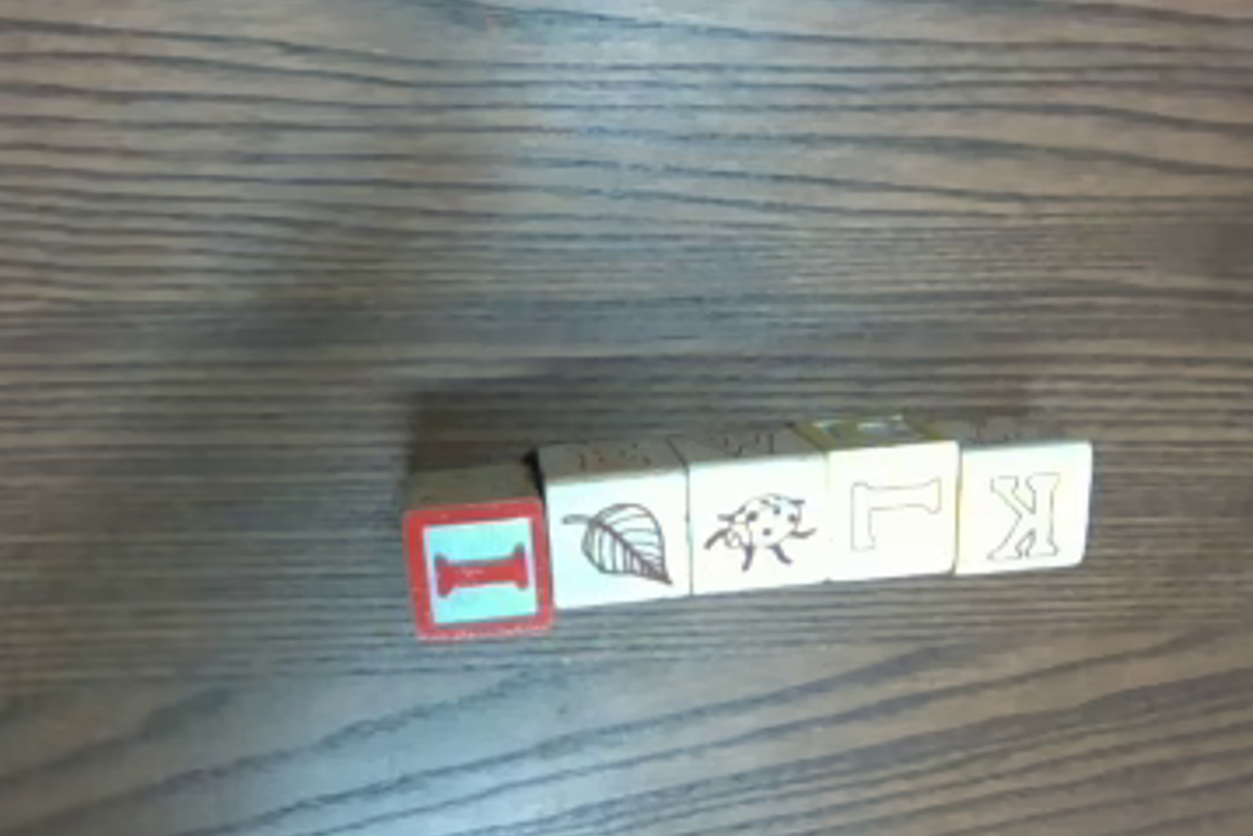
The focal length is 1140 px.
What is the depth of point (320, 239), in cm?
24.7
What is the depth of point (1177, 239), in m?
0.27
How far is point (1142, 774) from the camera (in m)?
0.31
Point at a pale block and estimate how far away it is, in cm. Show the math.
Position in the image: (750, 466)
Opposite edges: (747, 433), (764, 586)
Apparent size = √((764 − 747)² + (586 − 433)²) = 154 px
Real size ≈ 3.4 cm
Distance from the camera = focal length × real size / apparent size = 1140 × 3.4 / 154 = 25.2 cm
